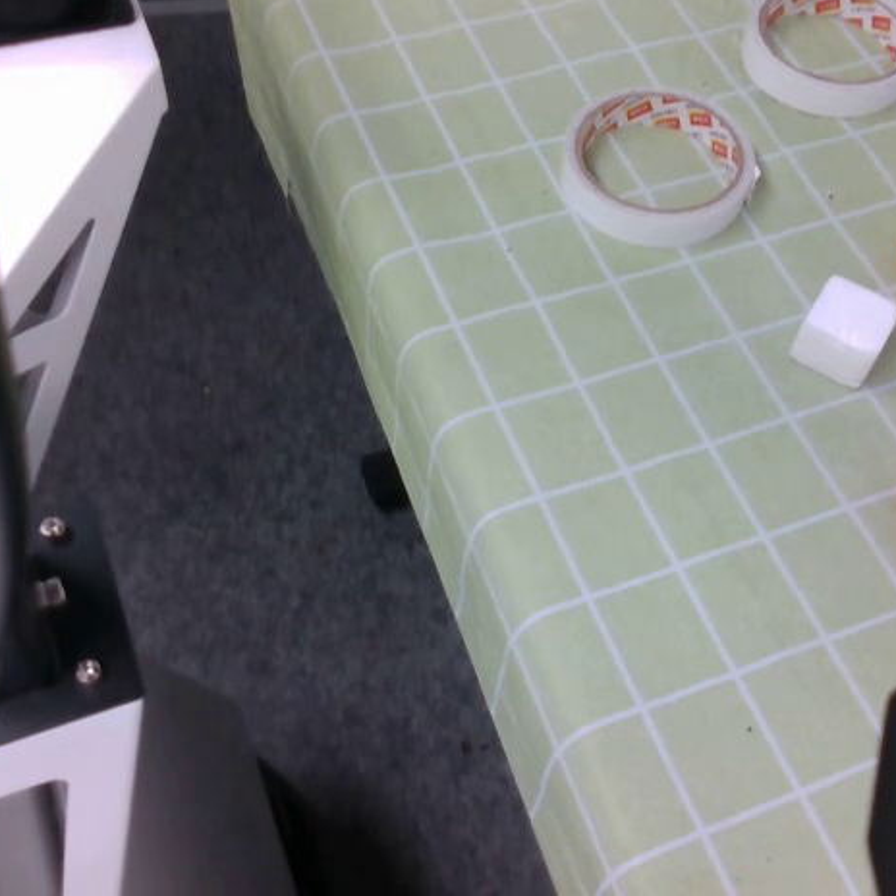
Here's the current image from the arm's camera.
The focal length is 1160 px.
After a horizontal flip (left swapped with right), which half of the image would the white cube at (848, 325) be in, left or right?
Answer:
left
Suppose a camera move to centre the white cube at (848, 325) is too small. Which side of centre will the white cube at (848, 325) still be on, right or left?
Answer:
right
